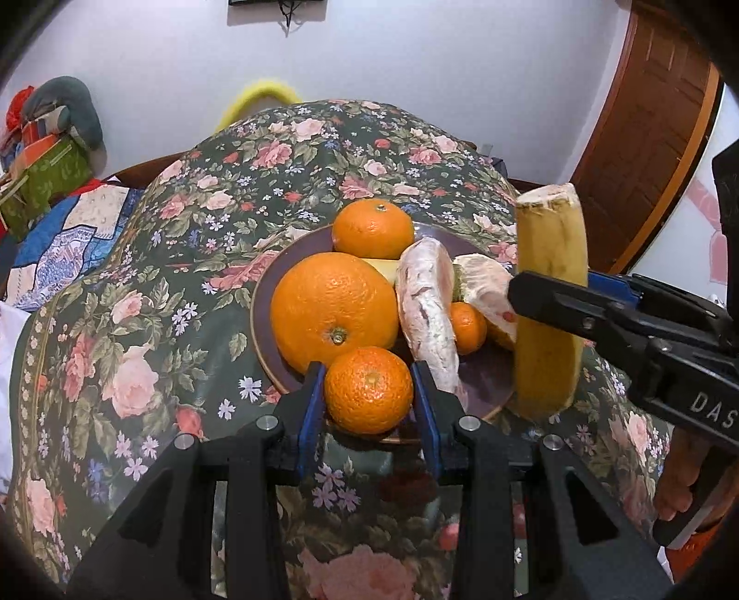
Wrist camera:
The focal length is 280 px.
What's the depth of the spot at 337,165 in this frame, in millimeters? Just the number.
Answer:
372
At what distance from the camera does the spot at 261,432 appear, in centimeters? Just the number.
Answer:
6.9
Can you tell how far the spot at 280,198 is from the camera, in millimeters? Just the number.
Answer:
332
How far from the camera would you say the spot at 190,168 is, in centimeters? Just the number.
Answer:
37.5
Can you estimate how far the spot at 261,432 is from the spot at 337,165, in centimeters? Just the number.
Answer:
37.8
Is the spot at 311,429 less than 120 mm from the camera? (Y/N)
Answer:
Y
